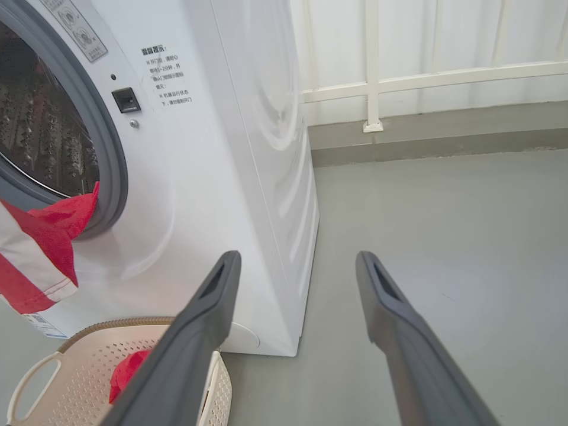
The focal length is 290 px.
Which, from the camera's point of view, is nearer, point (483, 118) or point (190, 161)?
point (190, 161)

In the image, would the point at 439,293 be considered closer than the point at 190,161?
No

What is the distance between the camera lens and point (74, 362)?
1.530 ft

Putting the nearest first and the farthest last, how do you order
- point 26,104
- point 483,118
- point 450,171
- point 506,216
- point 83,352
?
point 83,352 < point 26,104 < point 506,216 < point 450,171 < point 483,118

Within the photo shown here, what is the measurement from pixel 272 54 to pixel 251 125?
0.142m

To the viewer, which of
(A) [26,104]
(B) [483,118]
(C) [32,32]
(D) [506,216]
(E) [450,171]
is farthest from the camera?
(B) [483,118]

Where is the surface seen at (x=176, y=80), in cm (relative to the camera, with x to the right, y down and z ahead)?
(-8.6, -10.8, 23.4)

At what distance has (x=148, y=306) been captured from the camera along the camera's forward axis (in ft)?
1.494

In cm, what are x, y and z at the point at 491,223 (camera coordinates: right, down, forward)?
(47.6, 2.3, 63.8)

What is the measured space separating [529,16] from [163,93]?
3.674ft

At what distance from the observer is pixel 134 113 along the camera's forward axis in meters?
0.280

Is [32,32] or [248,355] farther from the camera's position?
[248,355]

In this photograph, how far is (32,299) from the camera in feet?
0.871

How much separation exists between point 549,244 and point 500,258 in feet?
0.358

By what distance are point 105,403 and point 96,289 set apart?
20.6 cm

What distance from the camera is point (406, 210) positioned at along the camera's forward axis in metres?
0.735

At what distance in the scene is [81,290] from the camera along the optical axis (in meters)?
0.465

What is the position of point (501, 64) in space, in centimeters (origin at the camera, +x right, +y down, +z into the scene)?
(71.1, -48.6, 89.4)

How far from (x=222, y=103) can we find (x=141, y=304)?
35.4cm

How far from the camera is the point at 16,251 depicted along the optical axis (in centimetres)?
25.4

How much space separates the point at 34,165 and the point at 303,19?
83.3 centimetres

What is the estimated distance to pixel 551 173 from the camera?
723mm

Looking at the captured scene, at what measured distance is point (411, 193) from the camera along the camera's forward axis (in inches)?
30.88
